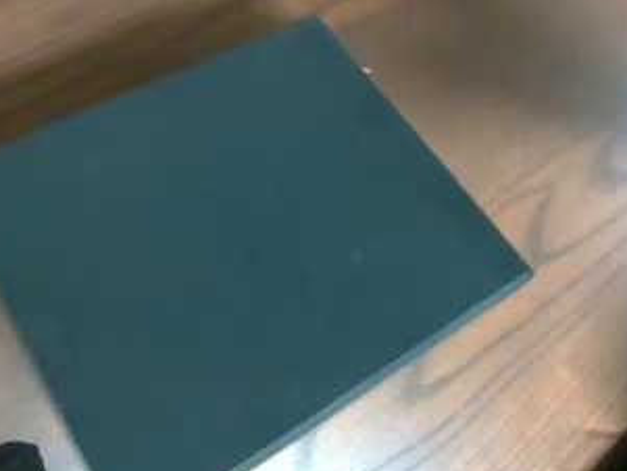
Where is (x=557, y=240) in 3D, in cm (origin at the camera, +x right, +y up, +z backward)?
(18.9, -0.4, -51.2)

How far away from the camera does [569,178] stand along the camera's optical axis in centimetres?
52.0

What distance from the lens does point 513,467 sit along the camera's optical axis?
1.588 ft

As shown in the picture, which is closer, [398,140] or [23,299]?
[23,299]

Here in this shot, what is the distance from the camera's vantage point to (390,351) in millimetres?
279

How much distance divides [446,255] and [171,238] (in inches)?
4.85

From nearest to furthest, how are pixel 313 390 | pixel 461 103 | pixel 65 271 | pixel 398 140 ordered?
pixel 313 390 → pixel 65 271 → pixel 398 140 → pixel 461 103

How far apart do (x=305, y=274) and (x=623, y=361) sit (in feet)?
1.144

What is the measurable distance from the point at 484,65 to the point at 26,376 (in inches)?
14.65

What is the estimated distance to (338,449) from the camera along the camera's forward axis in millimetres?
442

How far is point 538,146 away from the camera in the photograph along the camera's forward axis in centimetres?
51.2

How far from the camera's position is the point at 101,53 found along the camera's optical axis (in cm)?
41.1

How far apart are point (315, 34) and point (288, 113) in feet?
0.167

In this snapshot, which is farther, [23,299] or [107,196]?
[107,196]

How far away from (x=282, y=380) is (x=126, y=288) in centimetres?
7.9

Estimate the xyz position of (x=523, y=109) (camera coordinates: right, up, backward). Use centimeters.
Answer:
(16.2, 9.6, -51.0)

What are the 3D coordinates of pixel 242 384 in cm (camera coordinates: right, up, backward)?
(-2.8, -6.0, -27.4)

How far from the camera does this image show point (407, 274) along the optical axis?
0.975 feet

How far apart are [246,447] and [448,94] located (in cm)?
31.8

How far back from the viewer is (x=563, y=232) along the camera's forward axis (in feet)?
1.688

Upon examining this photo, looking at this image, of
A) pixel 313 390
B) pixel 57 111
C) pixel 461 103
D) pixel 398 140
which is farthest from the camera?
pixel 461 103

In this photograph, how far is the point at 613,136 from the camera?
538mm

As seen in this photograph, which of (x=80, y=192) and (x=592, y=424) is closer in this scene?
(x=80, y=192)
